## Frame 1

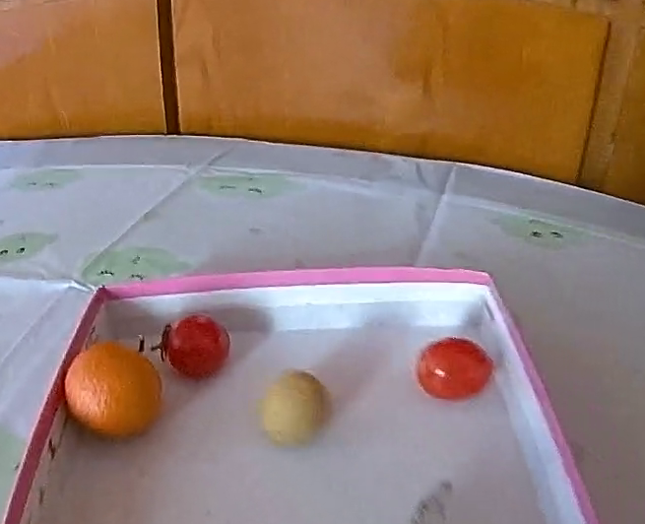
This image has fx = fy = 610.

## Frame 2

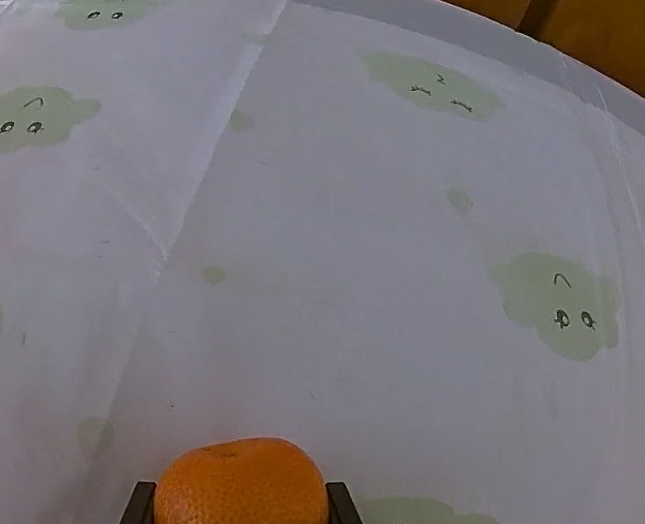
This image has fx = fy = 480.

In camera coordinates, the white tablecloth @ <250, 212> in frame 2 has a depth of 0.165 meters.
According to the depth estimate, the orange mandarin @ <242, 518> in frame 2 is 0.084 meters from the camera.
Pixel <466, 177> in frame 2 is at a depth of 0.195 meters.
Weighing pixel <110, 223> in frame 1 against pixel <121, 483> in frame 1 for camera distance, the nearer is pixel <121, 483> in frame 1.
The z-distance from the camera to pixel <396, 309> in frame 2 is 0.155 meters.
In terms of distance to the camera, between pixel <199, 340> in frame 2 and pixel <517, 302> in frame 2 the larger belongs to pixel <517, 302> in frame 2.
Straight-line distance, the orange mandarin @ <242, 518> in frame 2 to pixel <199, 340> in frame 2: 0.064 meters.
